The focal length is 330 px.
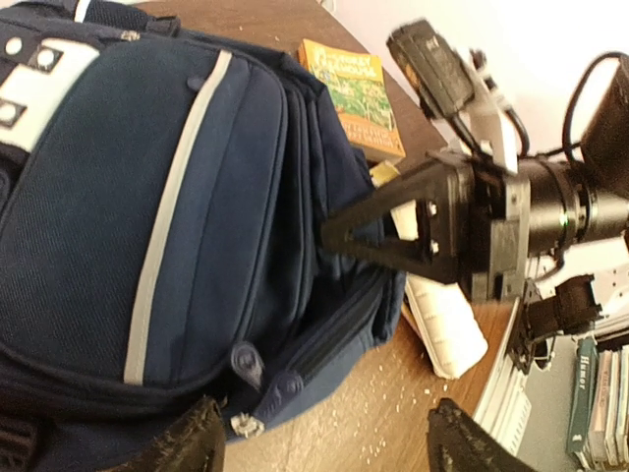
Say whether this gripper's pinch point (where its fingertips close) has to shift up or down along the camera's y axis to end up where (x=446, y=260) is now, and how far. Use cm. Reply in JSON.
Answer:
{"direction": "up", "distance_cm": 4.5}

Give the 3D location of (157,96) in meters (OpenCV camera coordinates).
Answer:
(-0.108, -0.098, 0.184)

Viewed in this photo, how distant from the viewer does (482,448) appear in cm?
6.1

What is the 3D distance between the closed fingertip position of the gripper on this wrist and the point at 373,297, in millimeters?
96

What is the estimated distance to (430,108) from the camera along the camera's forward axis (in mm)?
150

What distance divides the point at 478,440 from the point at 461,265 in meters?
0.112

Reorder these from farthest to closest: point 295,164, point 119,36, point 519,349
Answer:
point 519,349 → point 119,36 → point 295,164

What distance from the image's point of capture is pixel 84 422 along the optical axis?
12.7 cm

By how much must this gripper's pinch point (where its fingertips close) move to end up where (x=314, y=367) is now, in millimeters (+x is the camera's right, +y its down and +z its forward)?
(-5, 6, 61)

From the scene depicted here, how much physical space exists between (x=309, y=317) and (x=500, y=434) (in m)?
0.381

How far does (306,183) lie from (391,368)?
0.711 feet

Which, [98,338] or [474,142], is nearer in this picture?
[98,338]

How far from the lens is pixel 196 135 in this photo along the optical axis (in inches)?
6.90

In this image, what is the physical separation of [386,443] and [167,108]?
0.333 metres

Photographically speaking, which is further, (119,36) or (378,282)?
(119,36)

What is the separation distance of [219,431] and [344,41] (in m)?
0.631

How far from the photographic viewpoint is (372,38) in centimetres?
61.2

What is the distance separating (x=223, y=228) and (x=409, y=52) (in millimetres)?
127

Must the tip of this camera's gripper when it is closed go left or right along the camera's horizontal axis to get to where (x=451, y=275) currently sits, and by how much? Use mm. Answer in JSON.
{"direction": "right", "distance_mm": 69}

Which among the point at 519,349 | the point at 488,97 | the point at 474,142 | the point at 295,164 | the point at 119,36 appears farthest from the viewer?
the point at 519,349

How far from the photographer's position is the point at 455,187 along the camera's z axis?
15.2cm

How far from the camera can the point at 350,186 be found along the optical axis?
190mm

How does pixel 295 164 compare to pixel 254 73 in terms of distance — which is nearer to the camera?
pixel 295 164

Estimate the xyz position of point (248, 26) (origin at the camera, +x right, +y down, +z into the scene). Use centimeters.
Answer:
(-11.1, -32.7, 41.0)

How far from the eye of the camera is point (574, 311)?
1.290 ft

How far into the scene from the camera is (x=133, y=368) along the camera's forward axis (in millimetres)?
139

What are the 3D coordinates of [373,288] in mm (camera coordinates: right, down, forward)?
(29, 24, 183)
